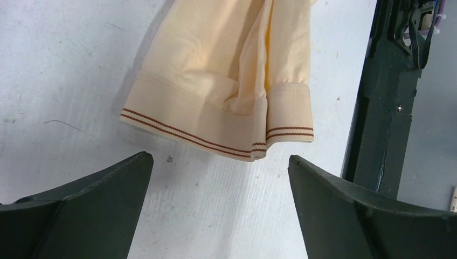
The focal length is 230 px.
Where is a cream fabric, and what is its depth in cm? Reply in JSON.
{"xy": [219, 95], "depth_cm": 18.2}
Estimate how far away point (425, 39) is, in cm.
37.5
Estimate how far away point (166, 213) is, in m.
0.175
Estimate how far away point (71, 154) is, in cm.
14.0
